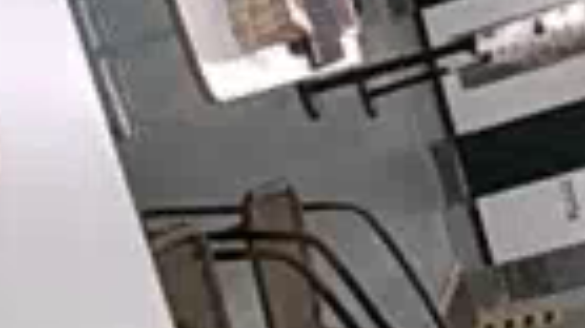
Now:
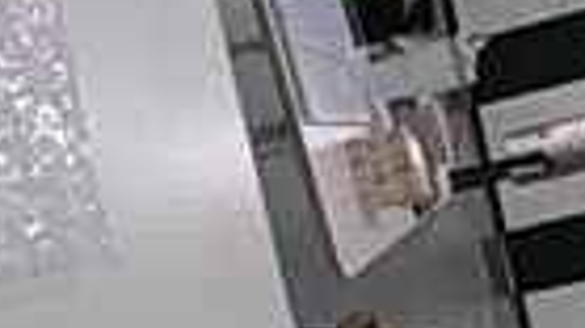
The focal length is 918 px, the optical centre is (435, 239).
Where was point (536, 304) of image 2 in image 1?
[489, 207]
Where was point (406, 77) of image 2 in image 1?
out of view
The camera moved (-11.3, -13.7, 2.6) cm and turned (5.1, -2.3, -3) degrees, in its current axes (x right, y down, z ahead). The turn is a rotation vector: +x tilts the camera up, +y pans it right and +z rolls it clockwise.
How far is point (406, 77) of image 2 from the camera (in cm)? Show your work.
Same point in image 1: out of view, so can't triangulate
Estimated depth ≈ 161.3 cm
